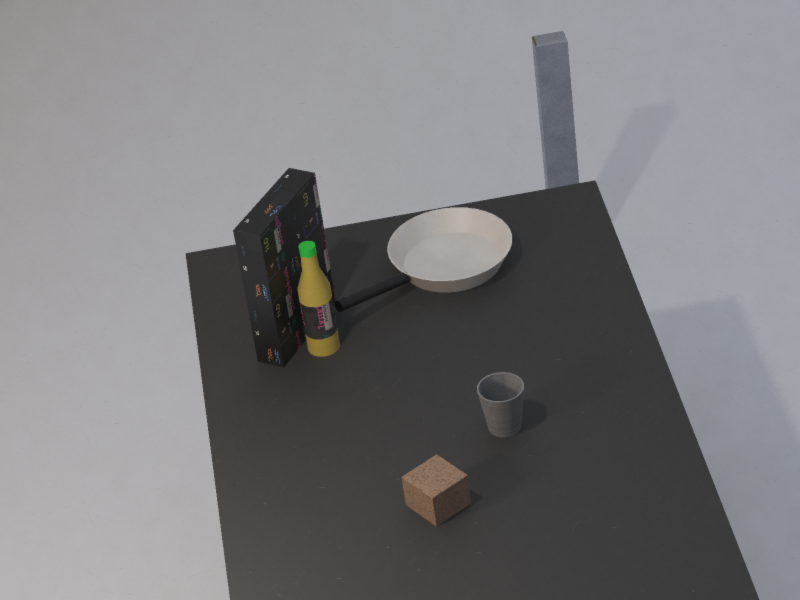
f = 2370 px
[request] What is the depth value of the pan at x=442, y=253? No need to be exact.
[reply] 4.6 m
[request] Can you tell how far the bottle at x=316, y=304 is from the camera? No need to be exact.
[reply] 4.3 m
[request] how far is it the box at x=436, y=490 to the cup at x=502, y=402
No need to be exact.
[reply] 0.2 m
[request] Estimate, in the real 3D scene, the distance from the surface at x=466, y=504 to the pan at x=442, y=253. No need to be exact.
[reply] 0.7 m
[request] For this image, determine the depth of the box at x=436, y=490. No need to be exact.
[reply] 3.9 m
